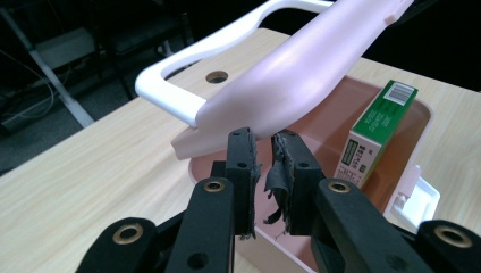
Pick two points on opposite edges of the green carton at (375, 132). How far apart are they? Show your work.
True size ≈ 3.0 cm
Opposite edges: (356, 121), (388, 140)
Size in the image = √((388 − 356)² + (140 − 121)²) = 37 px
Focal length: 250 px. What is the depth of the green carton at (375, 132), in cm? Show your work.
Depth = focal length × true size ÷ size in the image = 250 × 3.0 ÷ 37 = 20.3 cm
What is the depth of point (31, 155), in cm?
129.6
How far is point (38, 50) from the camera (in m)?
1.33
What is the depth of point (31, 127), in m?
1.45
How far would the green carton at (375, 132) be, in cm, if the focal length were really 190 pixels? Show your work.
Depth = focal length × true size ÷ size in the image = 190 × 3.0 ÷ 37 = 15.4 cm
